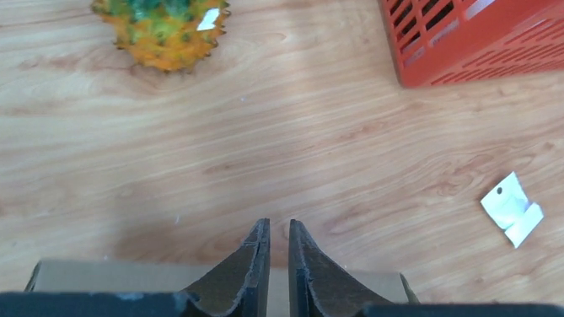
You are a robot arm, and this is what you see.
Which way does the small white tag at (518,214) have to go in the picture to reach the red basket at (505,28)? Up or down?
up
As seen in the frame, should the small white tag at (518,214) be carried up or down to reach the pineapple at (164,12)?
up
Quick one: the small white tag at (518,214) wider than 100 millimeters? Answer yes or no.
no
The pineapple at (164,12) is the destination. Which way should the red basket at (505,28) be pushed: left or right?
left
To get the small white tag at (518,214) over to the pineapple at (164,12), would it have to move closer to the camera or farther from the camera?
closer
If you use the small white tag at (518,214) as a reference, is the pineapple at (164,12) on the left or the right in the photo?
left
